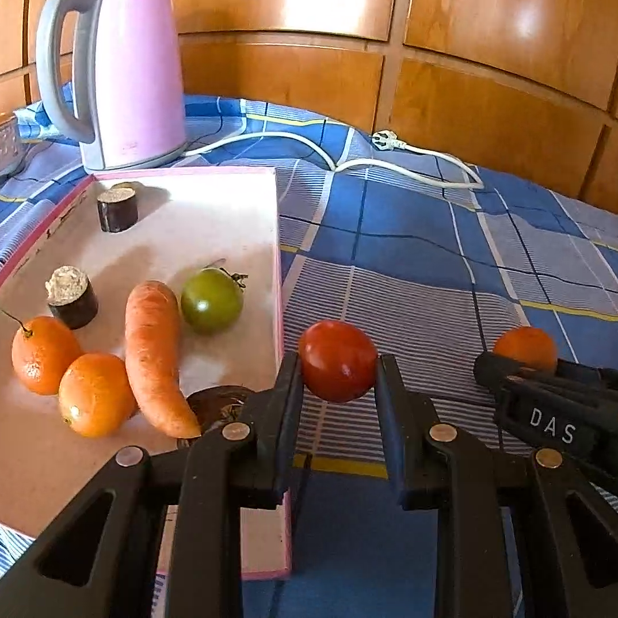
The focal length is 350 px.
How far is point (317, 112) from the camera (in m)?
0.503
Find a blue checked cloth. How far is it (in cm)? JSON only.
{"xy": [434, 271], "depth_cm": 27.1}
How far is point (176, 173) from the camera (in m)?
0.290
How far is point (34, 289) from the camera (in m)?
0.176
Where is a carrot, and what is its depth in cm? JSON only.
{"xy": [153, 315], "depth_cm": 14.4}
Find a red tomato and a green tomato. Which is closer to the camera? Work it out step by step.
Red tomato: at (338, 354), depth: about 11.2 cm
Green tomato: at (213, 294), depth: about 16.9 cm
Compare the depths: 11.2 < 16.9
Answer: red tomato
